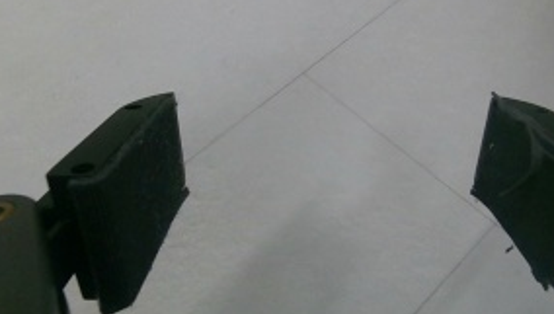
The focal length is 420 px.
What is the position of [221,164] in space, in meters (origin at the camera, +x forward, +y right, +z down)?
(0.157, -0.020, 0.003)

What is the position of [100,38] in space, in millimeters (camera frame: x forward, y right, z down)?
(199, -81, -55)

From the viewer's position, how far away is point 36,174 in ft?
0.540

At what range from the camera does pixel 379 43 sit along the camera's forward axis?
0.178 m

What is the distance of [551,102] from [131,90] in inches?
6.55

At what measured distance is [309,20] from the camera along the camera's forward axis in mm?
190

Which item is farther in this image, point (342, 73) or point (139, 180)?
point (342, 73)

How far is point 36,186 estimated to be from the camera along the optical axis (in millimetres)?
162

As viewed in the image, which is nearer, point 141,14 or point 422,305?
point 422,305

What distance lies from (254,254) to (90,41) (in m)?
0.129

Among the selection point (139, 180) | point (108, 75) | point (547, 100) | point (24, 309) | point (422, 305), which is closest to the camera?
point (24, 309)

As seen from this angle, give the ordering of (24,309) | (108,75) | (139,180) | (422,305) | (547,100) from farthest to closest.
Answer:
(108,75), (547,100), (422,305), (139,180), (24,309)

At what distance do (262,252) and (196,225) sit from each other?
25mm

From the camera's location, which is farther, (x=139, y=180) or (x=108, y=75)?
(x=108, y=75)

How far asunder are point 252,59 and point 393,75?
0.194ft

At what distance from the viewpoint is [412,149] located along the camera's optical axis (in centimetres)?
15.1

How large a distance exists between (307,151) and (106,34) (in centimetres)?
11.4

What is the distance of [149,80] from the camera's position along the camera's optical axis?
18.2 cm

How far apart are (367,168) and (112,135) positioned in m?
0.090

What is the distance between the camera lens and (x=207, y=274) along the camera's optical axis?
13.7 cm

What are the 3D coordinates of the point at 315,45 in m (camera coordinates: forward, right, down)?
(0.182, 0.017, -0.048)

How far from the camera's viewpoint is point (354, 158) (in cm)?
15.2

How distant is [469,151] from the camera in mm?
148
